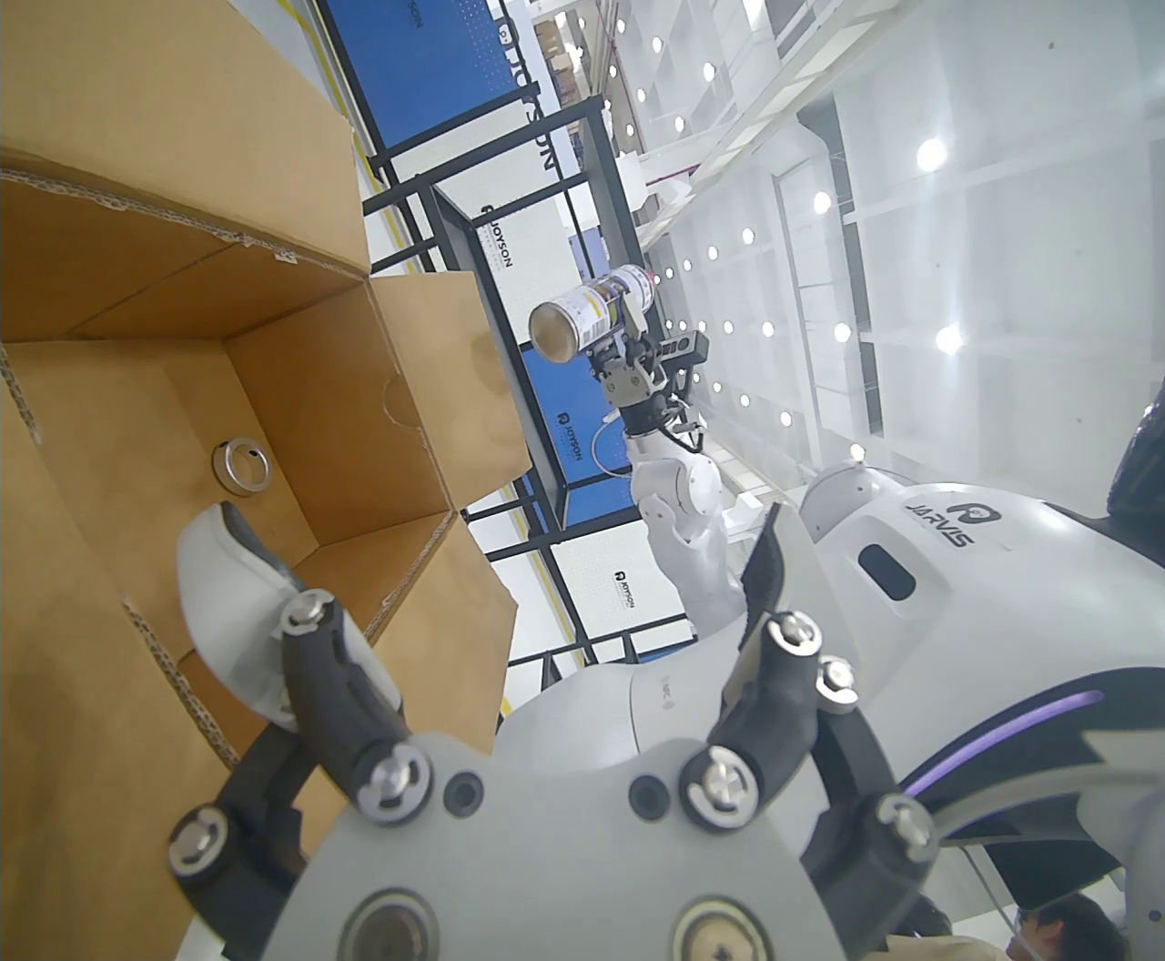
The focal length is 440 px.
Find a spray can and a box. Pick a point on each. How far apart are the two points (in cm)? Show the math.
Spray can: at (564, 325), depth ≈ 44.0 cm
Box: at (187, 295), depth ≈ 27.2 cm
Gap in the image plane ≈ 25.3 cm
Depth gap = 44.0 − 27.2 = 16.8 cm
Distance = √(gap in the image plane² + depth gap²) = √(25.3² + 16.8²) = 30.4 cm
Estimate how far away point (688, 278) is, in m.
6.71
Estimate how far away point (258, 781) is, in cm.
7.5
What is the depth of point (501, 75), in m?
2.45
